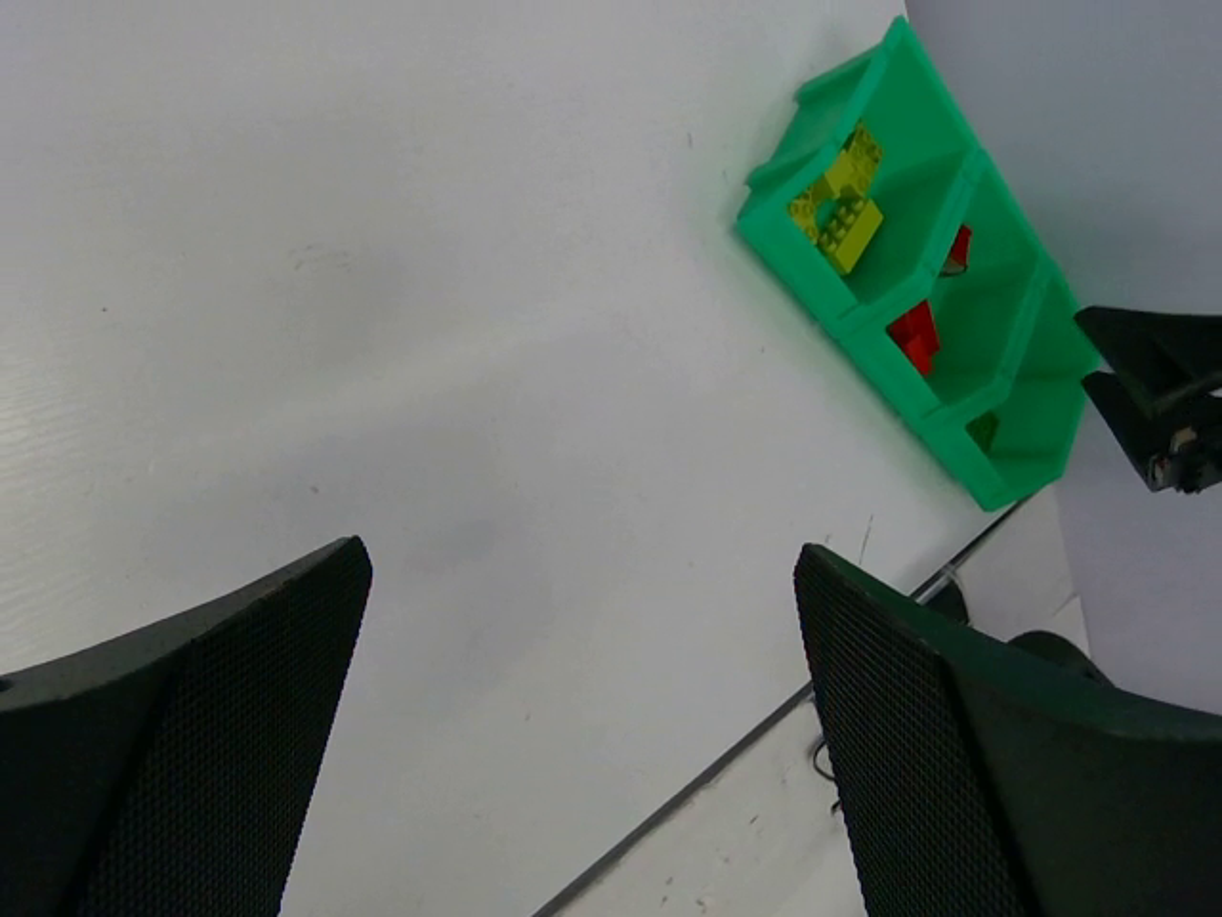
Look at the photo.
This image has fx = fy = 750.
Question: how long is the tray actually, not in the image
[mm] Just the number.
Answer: 379

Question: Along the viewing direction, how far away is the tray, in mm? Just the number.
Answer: 627

